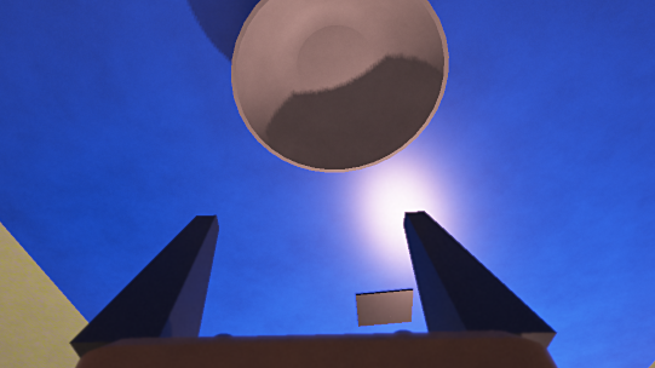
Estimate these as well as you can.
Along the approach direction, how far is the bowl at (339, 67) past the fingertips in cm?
18.6

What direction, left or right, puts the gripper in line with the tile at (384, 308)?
right

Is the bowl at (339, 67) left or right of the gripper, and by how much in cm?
right 2.5

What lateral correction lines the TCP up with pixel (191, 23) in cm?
left 8.4

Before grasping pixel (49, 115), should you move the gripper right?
No

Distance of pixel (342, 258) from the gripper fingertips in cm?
31.1

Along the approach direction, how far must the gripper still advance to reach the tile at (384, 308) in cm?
20.3

